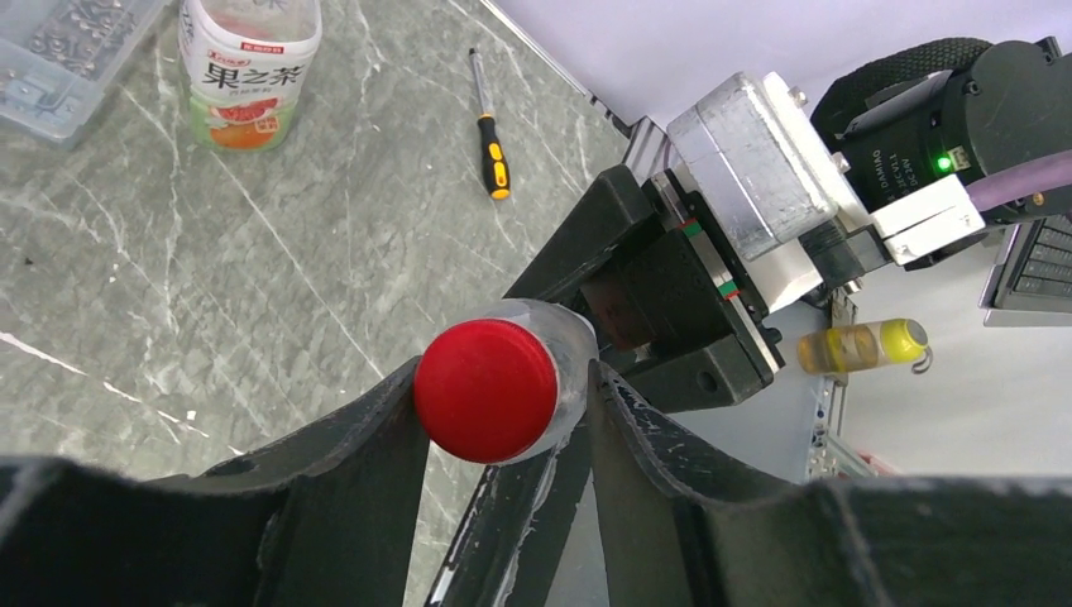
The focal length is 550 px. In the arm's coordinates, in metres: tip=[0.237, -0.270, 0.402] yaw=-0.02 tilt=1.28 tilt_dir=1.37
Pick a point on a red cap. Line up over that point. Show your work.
Red cap: pixel (486, 382)
Going straight down, the gripper lands at: (512, 370)
Gap right in the image ≈ -0.018 m
Gap up in the image ≈ -0.008 m
Image right, in the arm's axes = (cos(yaw), sin(yaw)) = (cos(-0.02), sin(-0.02)) = (1.000, -0.020)
Image up, in the arm's axes = (-sin(yaw), cos(yaw)) = (0.020, 1.000)
Move = gap right × image right + gap up × image up = -0.018 × (1.000, -0.020) + (-0.008) × (0.020, 1.000) = (-0.018, -0.008) m
Goal = tip + move = (0.237, -0.270) + (-0.018, -0.008) = (0.219, -0.278) m
Distance to move = √((-0.018)² + (-0.008)²) = 0.01970 m
Lined up before the move (within 0.02 m)? 0.01970 < 0.02, so yes
